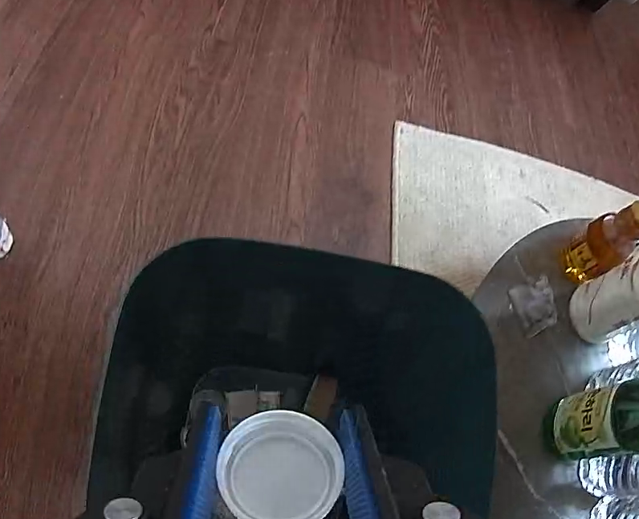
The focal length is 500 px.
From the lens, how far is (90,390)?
487 millimetres

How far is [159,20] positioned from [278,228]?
0.43 metres

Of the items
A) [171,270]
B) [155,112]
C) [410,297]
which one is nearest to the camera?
[171,270]

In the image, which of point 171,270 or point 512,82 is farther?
point 512,82

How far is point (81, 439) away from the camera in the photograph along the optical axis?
464 mm

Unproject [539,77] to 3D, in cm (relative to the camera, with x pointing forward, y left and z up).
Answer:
(81.6, -41.4, 34.3)

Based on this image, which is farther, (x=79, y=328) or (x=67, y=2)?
(x=67, y=2)

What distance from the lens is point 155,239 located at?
569 millimetres

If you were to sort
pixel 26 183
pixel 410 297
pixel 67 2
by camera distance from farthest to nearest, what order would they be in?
1. pixel 67 2
2. pixel 26 183
3. pixel 410 297

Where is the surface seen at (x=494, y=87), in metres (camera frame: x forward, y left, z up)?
(0.776, -0.302, 0.295)

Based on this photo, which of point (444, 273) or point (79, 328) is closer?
point (79, 328)

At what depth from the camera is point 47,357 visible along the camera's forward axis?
0.49m

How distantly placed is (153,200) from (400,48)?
1.574 feet

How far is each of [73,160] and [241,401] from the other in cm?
38.8

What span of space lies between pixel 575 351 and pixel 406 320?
0.786 ft

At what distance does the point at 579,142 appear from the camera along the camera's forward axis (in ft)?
2.52

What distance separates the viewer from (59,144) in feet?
1.97

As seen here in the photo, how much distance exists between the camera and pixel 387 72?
29.16 inches

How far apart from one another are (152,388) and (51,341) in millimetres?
238

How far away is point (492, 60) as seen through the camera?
2.649 feet

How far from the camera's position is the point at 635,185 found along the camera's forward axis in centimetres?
76.2

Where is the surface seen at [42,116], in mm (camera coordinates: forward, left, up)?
(613, 394, 215)

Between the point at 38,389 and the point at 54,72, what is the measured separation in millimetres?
481
